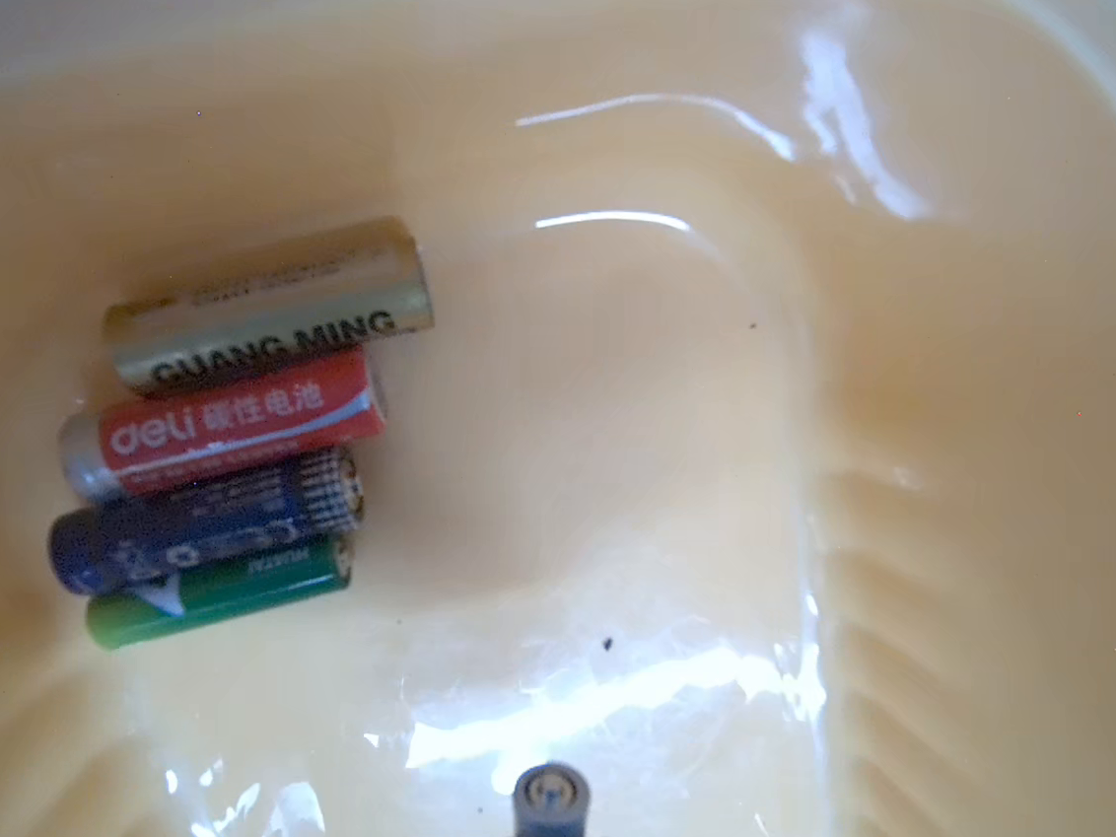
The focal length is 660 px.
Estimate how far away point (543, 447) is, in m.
0.123
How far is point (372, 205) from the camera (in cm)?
11.0
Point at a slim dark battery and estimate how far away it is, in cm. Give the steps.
Location: (281, 504)
Edge pixels: (51, 562), (359, 485)
Size in pixels = sqrt((359 - 51)^2 + (562 - 485)^2) = 317 px
Real size ≈ 4.9 cm
Distance = focal length * real size / size in pixels = 660 * 4.9 / 317 = 10.2 cm
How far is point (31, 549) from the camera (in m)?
0.113
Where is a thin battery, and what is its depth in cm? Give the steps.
Location: (222, 591)
Edge pixels: (87, 627), (350, 557)
Size in pixels = sqrt((350 - 87)^2 + (627 - 557)^2) = 272 px
Real size ≈ 4.4 cm
Distance = focal length * real size / size in pixels = 660 * 4.4 / 272 = 10.7 cm
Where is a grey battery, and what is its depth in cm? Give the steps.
Location: (314, 295)
Edge pixels: (108, 351), (421, 267)
Size in pixels = sqrt((421 - 108)^2 + (351 - 267)^2) = 324 px
Real size ≈ 4.8 cm
Distance = focal length * real size / size in pixels = 660 * 4.8 / 324 = 9.8 cm
